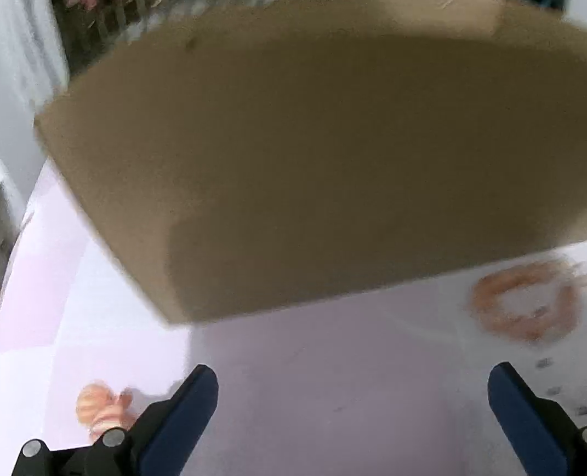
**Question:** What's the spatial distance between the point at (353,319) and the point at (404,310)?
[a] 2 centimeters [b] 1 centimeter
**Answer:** [a]

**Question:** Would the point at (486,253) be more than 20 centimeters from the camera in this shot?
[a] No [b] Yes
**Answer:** [a]

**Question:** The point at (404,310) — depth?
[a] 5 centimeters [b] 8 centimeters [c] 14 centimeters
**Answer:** [c]

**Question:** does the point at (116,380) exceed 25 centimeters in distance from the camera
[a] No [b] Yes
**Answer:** [a]

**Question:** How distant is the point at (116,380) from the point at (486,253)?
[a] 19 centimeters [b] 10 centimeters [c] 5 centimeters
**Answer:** [a]

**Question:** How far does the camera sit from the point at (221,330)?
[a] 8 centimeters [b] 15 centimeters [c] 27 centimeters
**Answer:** [b]

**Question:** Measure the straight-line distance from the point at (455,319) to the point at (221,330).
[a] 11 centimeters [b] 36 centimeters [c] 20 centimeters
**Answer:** [a]

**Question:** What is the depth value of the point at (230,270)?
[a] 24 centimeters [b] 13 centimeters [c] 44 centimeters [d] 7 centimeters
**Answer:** [b]

